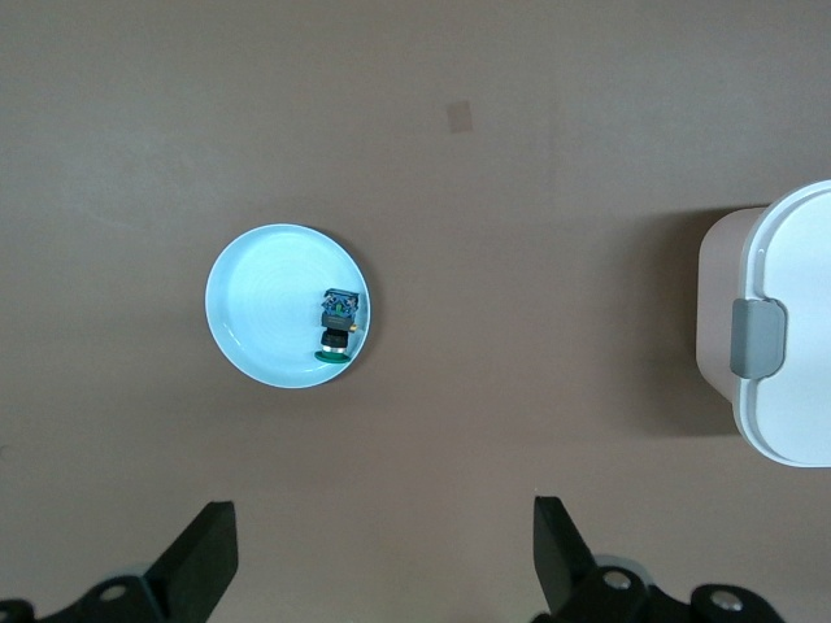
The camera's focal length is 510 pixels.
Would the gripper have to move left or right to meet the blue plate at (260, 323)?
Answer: left
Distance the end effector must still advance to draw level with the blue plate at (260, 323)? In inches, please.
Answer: 16.2 inches
